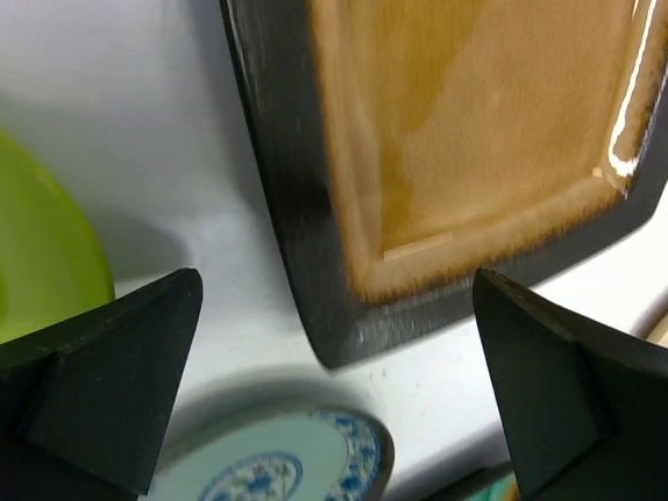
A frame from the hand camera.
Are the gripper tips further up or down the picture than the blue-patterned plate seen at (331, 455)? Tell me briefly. In the picture, the gripper tips appear further up.
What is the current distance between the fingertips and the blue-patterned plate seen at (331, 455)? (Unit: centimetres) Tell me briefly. About 13.6 centimeters straight-line.
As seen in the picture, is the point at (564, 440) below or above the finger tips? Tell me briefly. In the picture, the point at (564, 440) is below the finger tips.
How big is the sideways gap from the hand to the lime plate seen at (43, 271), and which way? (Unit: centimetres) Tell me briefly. Just about 7.7 centimeters to the left.
